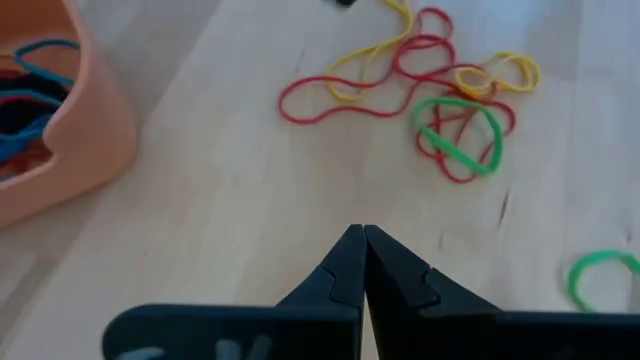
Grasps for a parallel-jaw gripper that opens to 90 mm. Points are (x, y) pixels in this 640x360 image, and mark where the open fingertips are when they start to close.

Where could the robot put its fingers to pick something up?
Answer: [[441, 170], [459, 141]]

